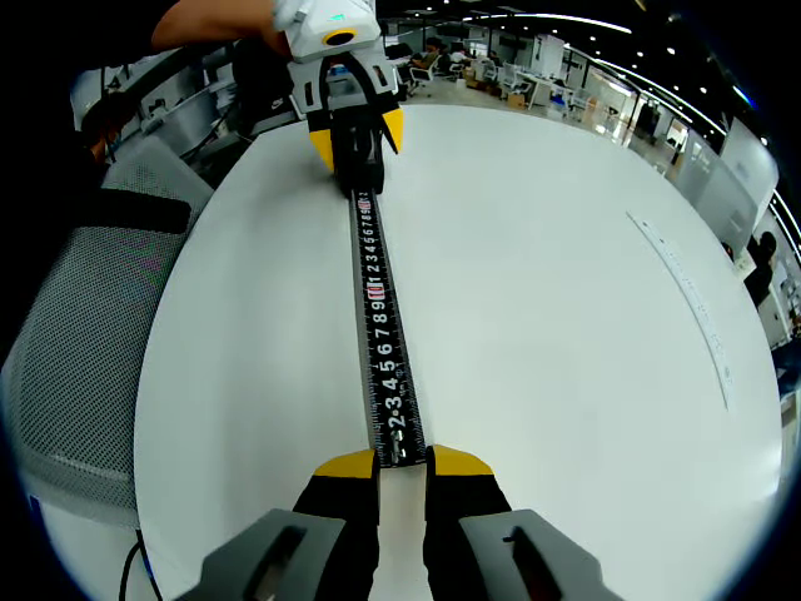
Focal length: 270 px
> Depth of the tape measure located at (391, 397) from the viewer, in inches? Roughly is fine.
~5 inches
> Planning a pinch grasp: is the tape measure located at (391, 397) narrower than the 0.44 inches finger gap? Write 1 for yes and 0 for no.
0
